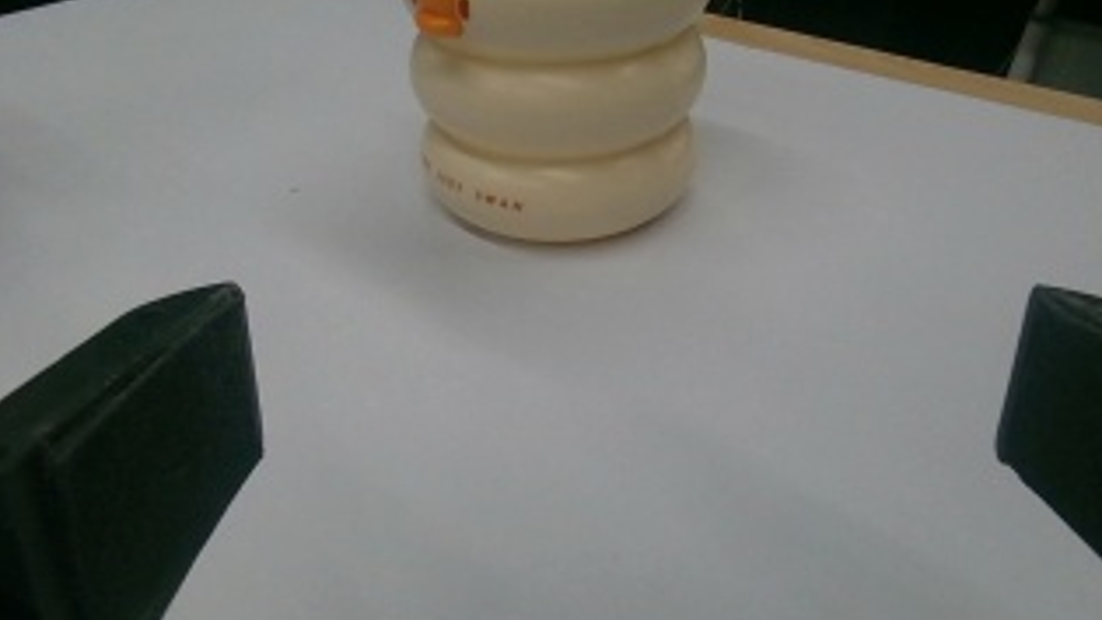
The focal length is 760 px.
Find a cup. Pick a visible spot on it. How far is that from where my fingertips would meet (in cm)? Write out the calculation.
Where the fingertips would meet: at (625, 334), depth ≈ 11.2 cm
Cup: at (557, 64), depth ≈ 22.6 cm
Ahead = object depth − fingertip depth = 22.6 − 11.2 = 11.4 cm
Right of the fingertips ≈ -1.1 cm
Down from the fingertips ≈ -7.3 cm
Distance = √(ahead² + right² + down²) = √(11.4² + (-1.1)² + (-7.3)²) = 13.6 cm
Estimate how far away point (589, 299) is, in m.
0.243
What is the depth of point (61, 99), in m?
0.374
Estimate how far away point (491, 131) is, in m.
0.235
